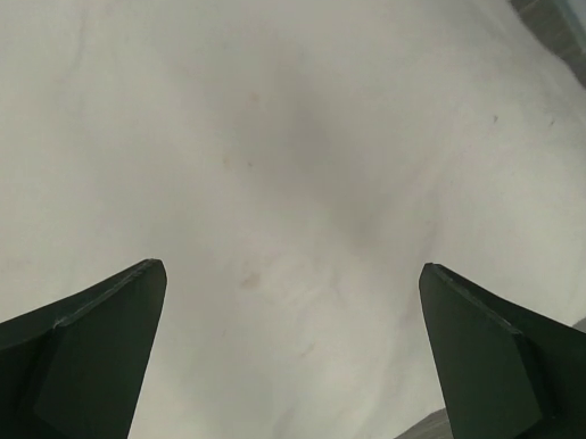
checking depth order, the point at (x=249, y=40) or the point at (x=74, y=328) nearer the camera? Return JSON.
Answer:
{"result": "point at (x=74, y=328)"}
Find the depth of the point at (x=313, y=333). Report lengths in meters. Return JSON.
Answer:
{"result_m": 0.349}
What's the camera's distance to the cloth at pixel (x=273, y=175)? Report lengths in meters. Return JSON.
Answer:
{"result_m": 0.340}
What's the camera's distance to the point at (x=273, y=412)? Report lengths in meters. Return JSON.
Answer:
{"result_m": 0.364}
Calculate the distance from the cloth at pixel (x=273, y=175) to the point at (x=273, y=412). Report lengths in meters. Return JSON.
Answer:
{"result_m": 0.193}
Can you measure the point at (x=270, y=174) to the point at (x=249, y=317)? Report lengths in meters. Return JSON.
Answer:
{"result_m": 0.116}
